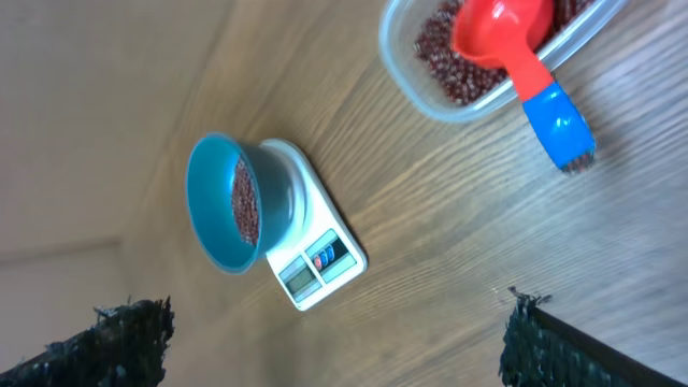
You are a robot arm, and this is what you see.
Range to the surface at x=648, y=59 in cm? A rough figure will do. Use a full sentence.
Seen from the camera, the surface at x=648, y=59 lies at a depth of 23 centimetres.
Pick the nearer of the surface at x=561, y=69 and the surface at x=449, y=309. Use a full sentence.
In the comparison between the surface at x=561, y=69 and the surface at x=449, y=309, the closer to the camera is the surface at x=561, y=69.
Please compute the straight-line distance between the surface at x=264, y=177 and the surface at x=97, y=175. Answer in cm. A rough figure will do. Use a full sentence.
A string stretched from the surface at x=264, y=177 to the surface at x=97, y=175 would measure 56 centimetres.
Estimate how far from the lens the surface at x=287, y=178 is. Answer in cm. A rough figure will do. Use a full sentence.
The range from the camera to the surface at x=287, y=178 is 41 centimetres.
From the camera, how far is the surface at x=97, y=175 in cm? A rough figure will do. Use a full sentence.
The surface at x=97, y=175 lies at roughly 73 centimetres from the camera.
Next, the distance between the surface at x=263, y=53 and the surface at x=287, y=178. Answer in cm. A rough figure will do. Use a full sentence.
A straight line from the surface at x=263, y=53 to the surface at x=287, y=178 would be 20 centimetres long.
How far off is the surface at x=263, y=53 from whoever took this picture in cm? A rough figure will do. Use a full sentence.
The distance from the camera to the surface at x=263, y=53 is 49 centimetres.
